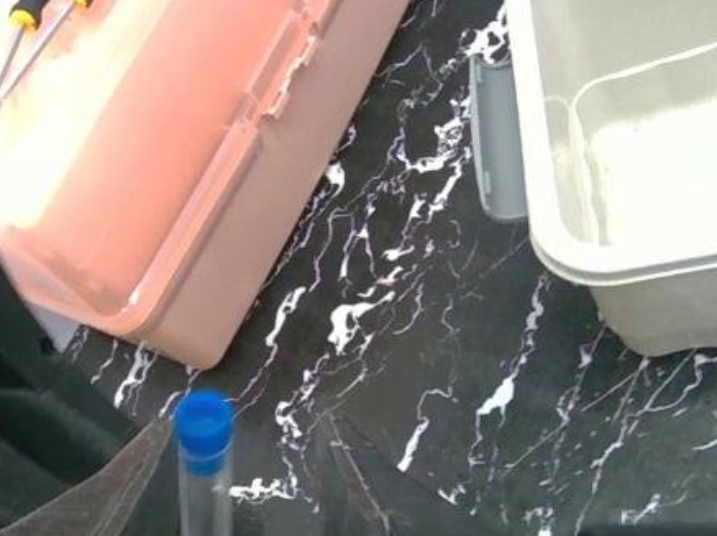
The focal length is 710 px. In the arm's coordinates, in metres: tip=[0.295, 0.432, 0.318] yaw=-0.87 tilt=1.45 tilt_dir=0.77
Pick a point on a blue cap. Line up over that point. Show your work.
Blue cap: at (202, 413)
Where the gripper would land: (231, 430)
Offset right in the image ≈ -0.006 m
Offset up in the image ≈ 0.005 m
Image right, in the arm's axes = (cos(yaw), sin(yaw)) = (cos(-0.87), sin(-0.87)) = (0.645, -0.764)
Image up, in the arm's axes = (-sin(yaw), cos(yaw)) = (0.764, 0.645)
Move = offset right × image right + offset up × image up = -0.006 × (0.645, -0.764) + 0.005 × (0.764, 0.645) = (0.000, 0.008) m
Target = tip + move = (0.295, 0.432) + (0.000, 0.008) = (0.295, 0.440) m
Length of the move = √(0.000² + 0.008²) = 0.008 m
Lined up before moving (within 0.02 m)? 0.008 < 0.02, so yes
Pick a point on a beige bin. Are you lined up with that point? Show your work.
Beige bin: at (163, 136)
Where the gripper would land: (231, 430)
Offset right in the image ≈ -0.130 m
Offset up in the image ≈ 0.281 m
Image right, in the arm's axes = (cos(yaw), sin(yaw)) = (cos(-0.87), sin(-0.87)) = (0.645, -0.764)
Image up, in the arm's axes = (-sin(yaw), cos(yaw)) = (0.764, 0.645)
Move = offset right × image right + offset up × image up = -0.130 × (0.645, -0.764) + 0.281 × (0.764, 0.645) = (0.131, 0.281) m
Target = tip + move = (0.295, 0.432) + (0.131, 0.281) = (0.426, 0.713) m
Length of the move = √(0.131² + 0.281²) = 0.310 m
Lined up (within 0.02 m)? 0.310 ≥ 0.02, so no
